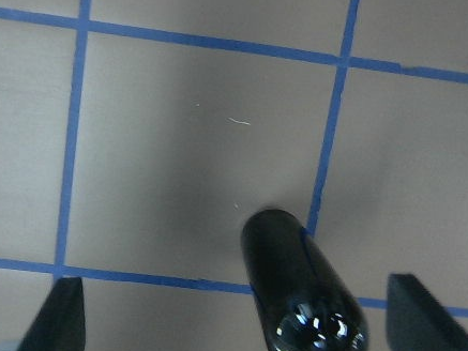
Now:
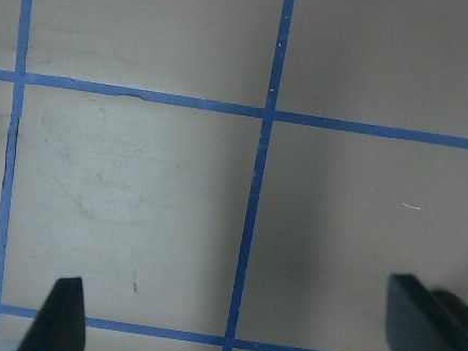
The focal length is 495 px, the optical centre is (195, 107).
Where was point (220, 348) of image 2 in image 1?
[50, 275]
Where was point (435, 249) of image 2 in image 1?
[266, 166]
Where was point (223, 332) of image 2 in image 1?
[52, 259]
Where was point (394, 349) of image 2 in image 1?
on the gripper
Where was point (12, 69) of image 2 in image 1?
out of view
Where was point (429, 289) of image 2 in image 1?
[262, 207]
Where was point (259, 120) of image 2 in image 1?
[73, 31]
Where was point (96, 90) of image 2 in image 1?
out of view
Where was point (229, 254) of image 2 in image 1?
[52, 176]
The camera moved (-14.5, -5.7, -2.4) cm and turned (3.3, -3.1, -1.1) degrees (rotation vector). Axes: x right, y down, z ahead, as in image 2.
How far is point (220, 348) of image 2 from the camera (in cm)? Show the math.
In image 1: (50, 275)
Lens distortion: small
With the camera's turn undone = (50, 275) rotated by (-3.3, 3.1, 1.1) degrees = (72, 302)
Shift in x = 72 − 220 = -148 px
Pixels from centre = 72 − 195 = -123 px
Depth = (focal length × move right − pixels from centre × move ahead) ÷ shift = (495 × (-14.5) − (-123) × (-2.4)) ÷ (-148) = (-7177.5 − 295.2) ÷ (-148) = -7472.7 ÷ (-148) = 50.5 cm
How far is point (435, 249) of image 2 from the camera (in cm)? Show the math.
In image 1: (266, 166)
Lens distortion: small
With the camera's turn undone = (266, 166) rotated by (-3.3, 3.1, 1.1) degrees = (293, 197)
Shift in x = 293 − 435 = -142 px
Pixels from centre = 293 − 195 = 98 px
Depth = (focal length × move right − pixels from centre × move ahead) ÷ shift = (495 × (-14.5) − 98 × (-2.4)) ÷ (-142) = (-7177.5 − (-235.2)) ÷ (-142) = -6942.3 ÷ (-142) = 48.9 cm
